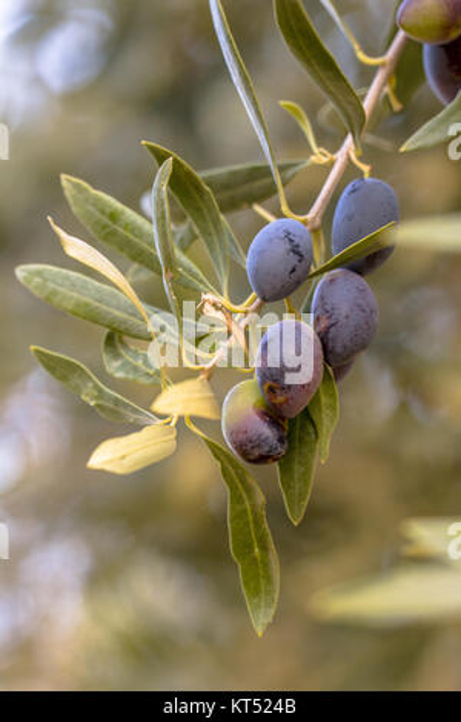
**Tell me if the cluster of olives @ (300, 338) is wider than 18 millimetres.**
yes

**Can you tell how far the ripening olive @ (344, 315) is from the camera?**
235 millimetres

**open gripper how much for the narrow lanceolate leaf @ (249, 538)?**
9 millimetres

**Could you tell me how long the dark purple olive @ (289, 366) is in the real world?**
20 millimetres

